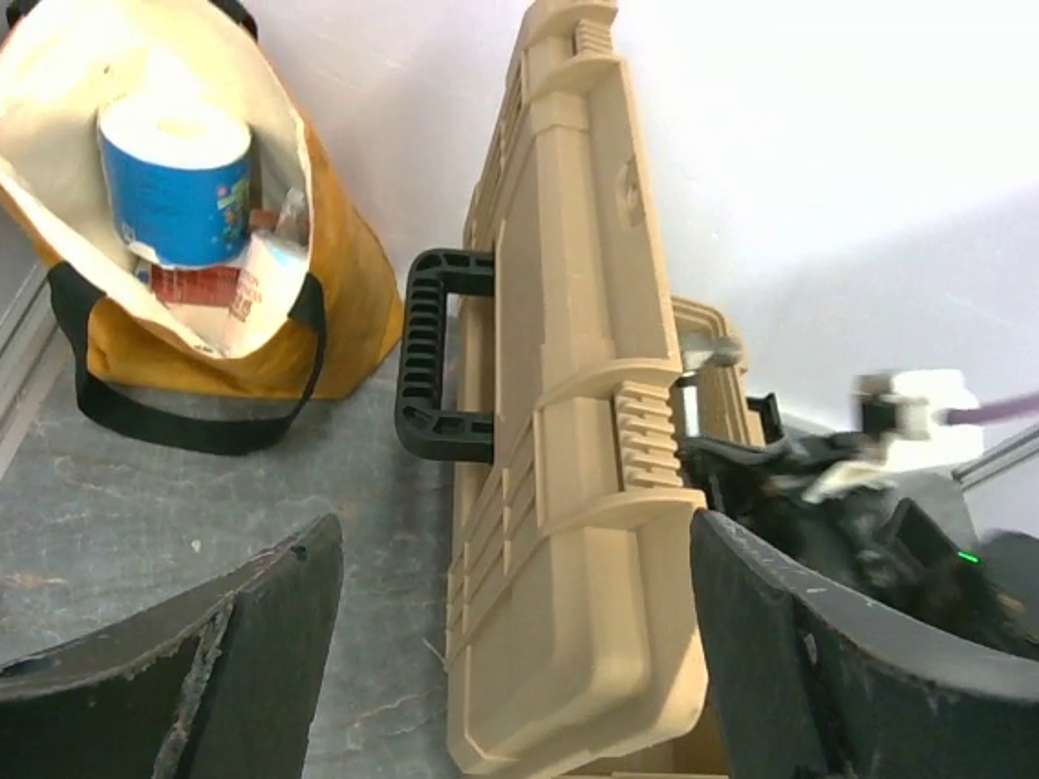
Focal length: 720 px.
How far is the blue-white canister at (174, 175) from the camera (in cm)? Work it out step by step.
Real span ~ 13.3 cm
Endpoints: (174, 101), (174, 266)
Span in the image = 266 - 101 = 165 px
Depth = focal length * real span / span in the image = 720 * 13.3 / 165 = 58.0 cm
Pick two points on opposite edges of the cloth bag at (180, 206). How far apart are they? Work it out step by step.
Real span ~ 18.7 cm
Endpoints: (47, 267), (319, 143)
Span in the image = sqrt((319 - 47)**2 + (267 - 143)**2) = 299 px
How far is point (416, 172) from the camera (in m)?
0.70
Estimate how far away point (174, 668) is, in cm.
8.0
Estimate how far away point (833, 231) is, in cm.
72.7
